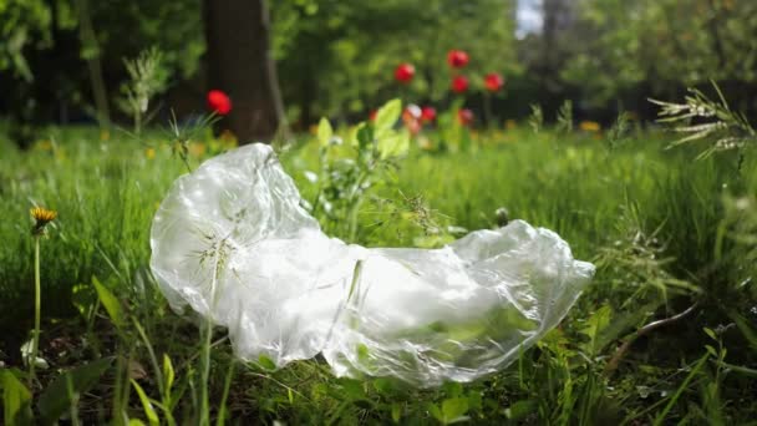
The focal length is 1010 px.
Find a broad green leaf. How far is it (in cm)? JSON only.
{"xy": [110, 303], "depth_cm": 80.4}
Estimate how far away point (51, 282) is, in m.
1.04
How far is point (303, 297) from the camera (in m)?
0.89
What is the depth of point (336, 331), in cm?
85.8
